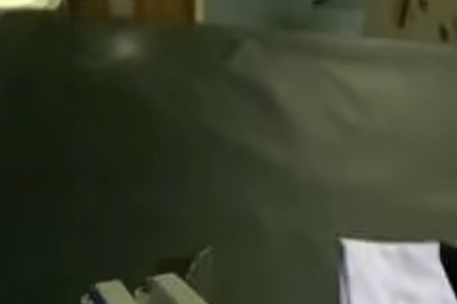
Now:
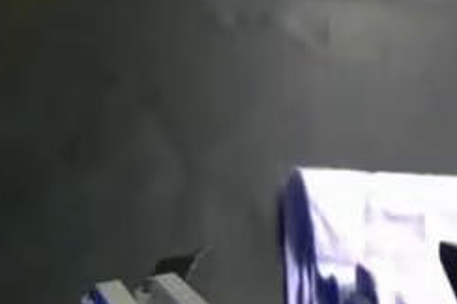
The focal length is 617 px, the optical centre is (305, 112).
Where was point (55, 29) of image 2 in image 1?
[81, 275]
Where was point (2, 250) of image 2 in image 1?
out of view
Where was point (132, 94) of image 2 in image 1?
out of view
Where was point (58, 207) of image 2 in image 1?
out of view
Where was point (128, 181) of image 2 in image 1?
out of view
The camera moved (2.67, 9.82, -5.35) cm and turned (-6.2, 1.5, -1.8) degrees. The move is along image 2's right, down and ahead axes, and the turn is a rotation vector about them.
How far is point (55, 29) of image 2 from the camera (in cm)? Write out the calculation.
In image 1: (81, 275)
Lens distortion: small
Corrected for the turn = (81, 275) rotated by (6.2, -1.5, 1.8) degrees = (64, 199)
Shift in y = 199 − 29 = 170 px
Pixels from centre = 199 − 112 = 87 px
Depth = (focal length × move down − pixels from centre × move ahead) / shift = (617 × 9.82 − 87 × (-5.35)) / 170 = (6058.94 − (-465.45)) / 170 = 6524.39 / 170 = 38.4 cm
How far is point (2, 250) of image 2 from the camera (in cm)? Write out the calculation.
In image 1: out of view, so can't triangulate
Depth ≈ 26.1 cm
